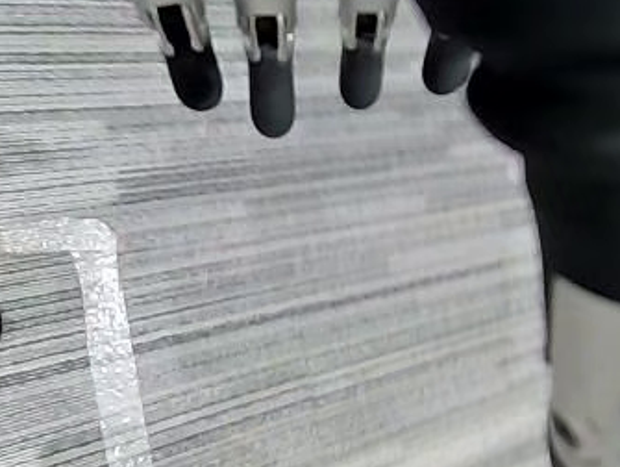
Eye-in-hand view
Compute the depth of point column 104, row 390 in camera coordinates. Roughly is fine.
Answer: Point column 104, row 390 lies at roughly 55cm from the camera.
Calculate the distance from point column 104, row 390 to point column 359, row 417. Roughly is fine.
Answer: The direct distance between point column 104, row 390 and point column 359, row 417 works out to 29cm.
Say how far point column 108, row 371 is from point column 110, row 113. Roughly is fine.
Answer: The vector from point column 108, row 371 to point column 110, row 113 has a length of 25cm.
Please tell me the depth of point column 89, row 149 as seen from the camera. Roughly is fine.
Answer: Along the camera's viewing axis, point column 89, row 149 is 55cm out.
Tell me if point column 108, row 371 is nearer to the camera than 31cm. (yes/no)
Answer: No
I want to know how far point column 563, row 221 is from the camera. Roughly is fine.
Answer: The distance between the lens and point column 563, row 221 is 6cm.
Could you estimate how far point column 359, row 417 is from the camera? Roughly is fine.
Answer: In this image, the depth of point column 359, row 417 is roughly 67cm.
Camera distance of point column 110, row 113? Roughly is fine.
Answer: Judging by eye, point column 110, row 113 is 56cm from the camera.
